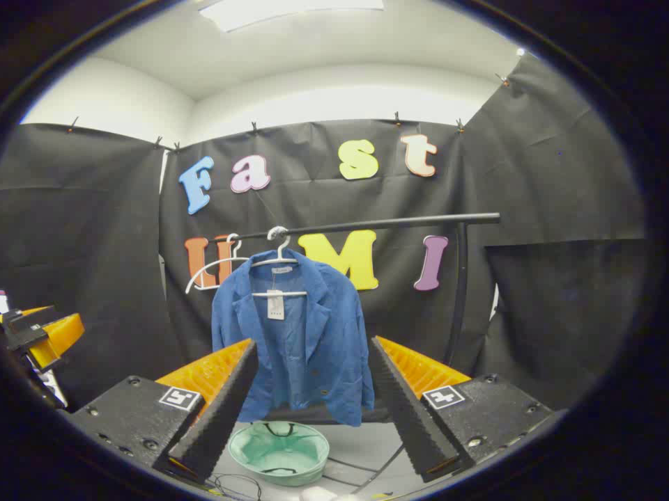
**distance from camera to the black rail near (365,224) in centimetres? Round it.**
I'd say 43cm.

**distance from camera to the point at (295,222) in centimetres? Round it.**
I'd say 102cm.

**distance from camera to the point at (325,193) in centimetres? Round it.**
I'd say 104cm.

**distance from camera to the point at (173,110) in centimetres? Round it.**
I'd say 117cm.

